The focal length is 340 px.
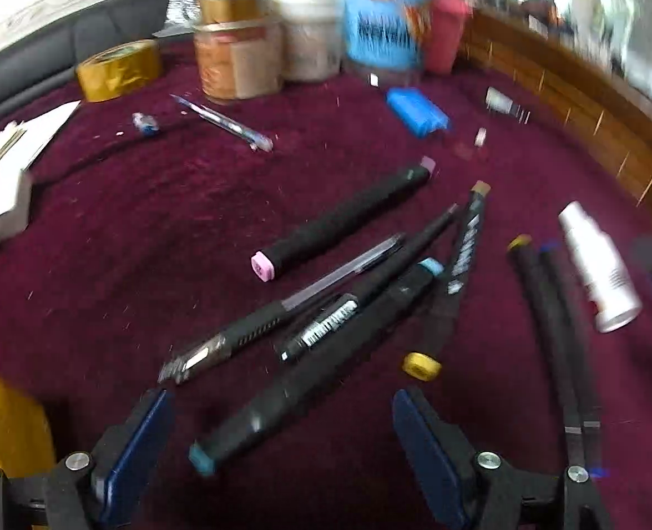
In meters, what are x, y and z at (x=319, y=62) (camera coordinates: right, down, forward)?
(0.000, -0.218, 0.322)

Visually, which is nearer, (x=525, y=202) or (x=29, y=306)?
(x=29, y=306)

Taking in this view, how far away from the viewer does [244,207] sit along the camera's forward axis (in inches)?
8.01

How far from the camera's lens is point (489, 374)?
0.149 metres

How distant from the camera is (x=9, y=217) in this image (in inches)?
6.70

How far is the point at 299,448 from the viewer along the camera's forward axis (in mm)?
121

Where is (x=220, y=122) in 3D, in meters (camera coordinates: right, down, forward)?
(-0.085, -0.121, 0.259)

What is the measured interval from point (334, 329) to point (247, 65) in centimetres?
25.2

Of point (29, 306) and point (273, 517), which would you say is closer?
point (273, 517)

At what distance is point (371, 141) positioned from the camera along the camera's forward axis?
263 millimetres

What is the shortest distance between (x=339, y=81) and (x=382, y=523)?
15.08 inches

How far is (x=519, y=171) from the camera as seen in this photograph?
269 millimetres

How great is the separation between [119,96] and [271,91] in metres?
0.194

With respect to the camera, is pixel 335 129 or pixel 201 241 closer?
pixel 201 241

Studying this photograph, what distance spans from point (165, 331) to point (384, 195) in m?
0.147

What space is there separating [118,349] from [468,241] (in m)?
0.194

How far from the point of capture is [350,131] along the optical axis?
27.1 cm

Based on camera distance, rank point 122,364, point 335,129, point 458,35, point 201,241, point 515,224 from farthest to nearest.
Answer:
point 458,35 > point 335,129 > point 515,224 > point 201,241 > point 122,364

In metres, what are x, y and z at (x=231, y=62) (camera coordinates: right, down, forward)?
(-0.077, -0.184, 0.261)

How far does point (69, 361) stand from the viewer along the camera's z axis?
5.08 inches

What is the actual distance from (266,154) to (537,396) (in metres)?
0.233

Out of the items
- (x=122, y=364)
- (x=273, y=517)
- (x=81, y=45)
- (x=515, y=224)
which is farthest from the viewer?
(x=81, y=45)

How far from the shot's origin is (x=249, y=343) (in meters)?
0.145
